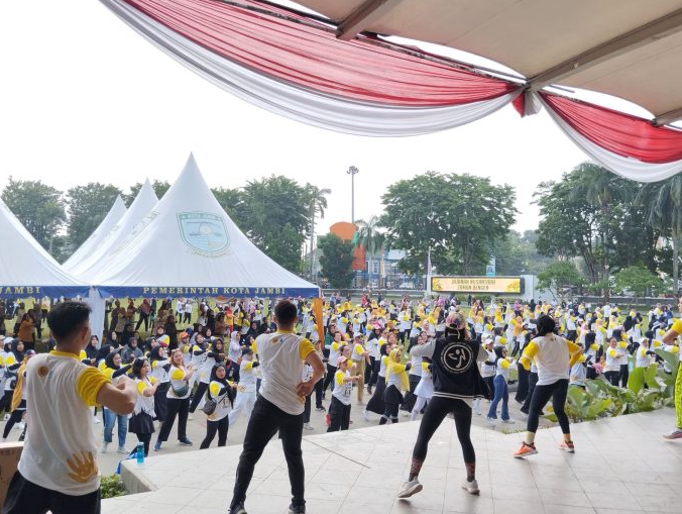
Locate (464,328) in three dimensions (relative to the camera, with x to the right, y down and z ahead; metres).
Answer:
(0.85, 0.49, 3.91)

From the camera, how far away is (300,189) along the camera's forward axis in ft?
162

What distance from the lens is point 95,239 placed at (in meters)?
23.9

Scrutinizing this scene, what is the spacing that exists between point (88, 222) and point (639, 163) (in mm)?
59175

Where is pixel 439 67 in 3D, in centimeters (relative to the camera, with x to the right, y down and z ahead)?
(68, -131, 389)

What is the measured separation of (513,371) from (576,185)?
26617 mm

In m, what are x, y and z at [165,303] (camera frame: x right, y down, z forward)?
(-7.37, 1.95, 23.94)

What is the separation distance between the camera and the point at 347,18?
133 inches

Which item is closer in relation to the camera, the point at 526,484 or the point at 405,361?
the point at 526,484

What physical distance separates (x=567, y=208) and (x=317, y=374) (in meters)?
39.4

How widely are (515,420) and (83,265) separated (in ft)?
47.3

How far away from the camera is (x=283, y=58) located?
136 inches

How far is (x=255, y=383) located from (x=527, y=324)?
10.9 meters

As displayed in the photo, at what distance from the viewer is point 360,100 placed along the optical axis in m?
3.76

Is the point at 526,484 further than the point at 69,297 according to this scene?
No

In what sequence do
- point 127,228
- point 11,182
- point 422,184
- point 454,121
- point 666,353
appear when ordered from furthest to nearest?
point 11,182 > point 422,184 > point 127,228 > point 666,353 > point 454,121

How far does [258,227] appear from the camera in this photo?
49.2m

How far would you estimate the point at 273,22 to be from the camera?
330cm

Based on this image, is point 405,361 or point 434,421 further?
point 405,361

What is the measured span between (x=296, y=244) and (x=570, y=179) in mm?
20787

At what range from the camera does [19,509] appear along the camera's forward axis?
7.29 feet

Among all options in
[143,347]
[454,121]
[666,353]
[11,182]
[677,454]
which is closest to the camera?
[454,121]

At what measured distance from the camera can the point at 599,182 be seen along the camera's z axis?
120ft
